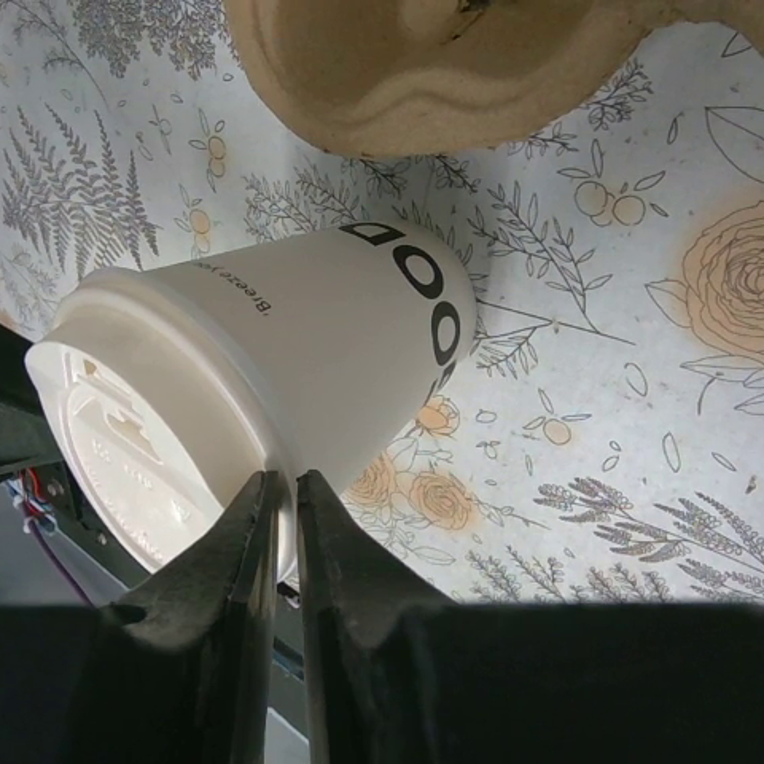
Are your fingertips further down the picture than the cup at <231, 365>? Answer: Yes.
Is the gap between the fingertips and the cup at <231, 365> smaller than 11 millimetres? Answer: No.
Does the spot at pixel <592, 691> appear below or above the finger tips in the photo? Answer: Below.
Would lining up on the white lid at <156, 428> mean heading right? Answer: No.
